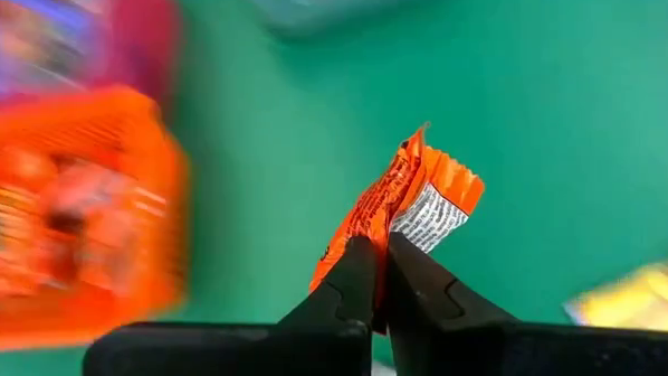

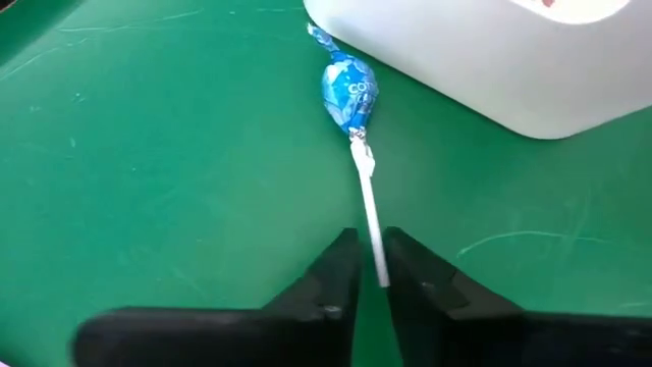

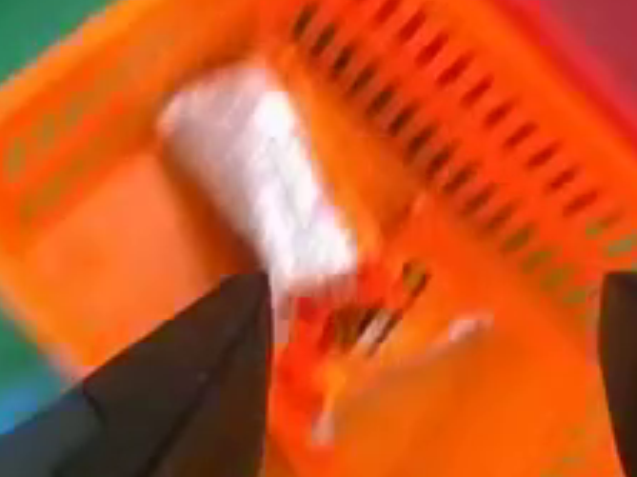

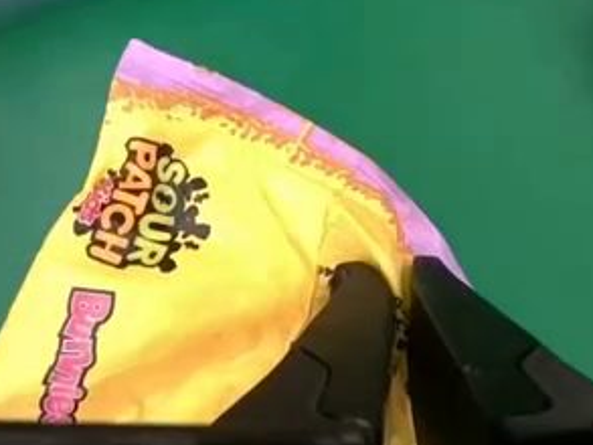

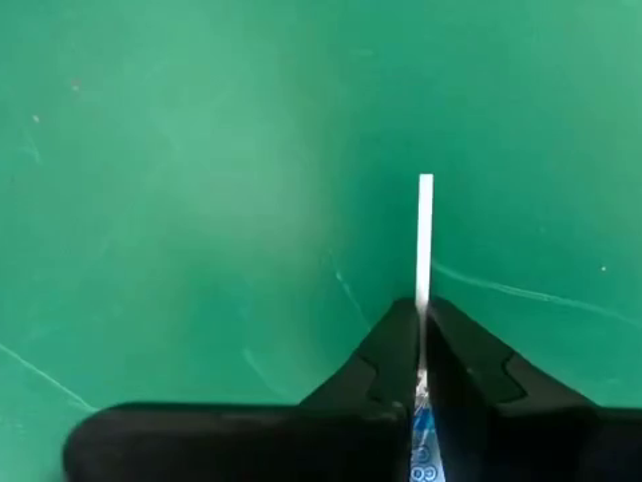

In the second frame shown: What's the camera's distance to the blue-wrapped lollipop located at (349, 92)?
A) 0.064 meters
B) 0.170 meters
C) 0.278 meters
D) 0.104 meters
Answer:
D
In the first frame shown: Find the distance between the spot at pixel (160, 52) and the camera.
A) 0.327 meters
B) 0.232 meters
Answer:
B
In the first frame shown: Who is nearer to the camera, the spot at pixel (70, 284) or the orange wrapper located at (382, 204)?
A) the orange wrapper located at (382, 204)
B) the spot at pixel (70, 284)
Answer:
A
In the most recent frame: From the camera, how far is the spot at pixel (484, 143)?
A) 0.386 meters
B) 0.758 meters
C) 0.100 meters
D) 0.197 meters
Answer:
C
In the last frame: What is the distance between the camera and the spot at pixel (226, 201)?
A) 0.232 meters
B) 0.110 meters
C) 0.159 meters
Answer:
B
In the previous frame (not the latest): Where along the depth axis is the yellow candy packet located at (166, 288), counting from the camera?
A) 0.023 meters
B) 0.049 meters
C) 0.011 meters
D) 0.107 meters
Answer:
D
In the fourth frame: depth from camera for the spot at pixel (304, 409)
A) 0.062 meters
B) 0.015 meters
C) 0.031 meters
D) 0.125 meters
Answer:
A
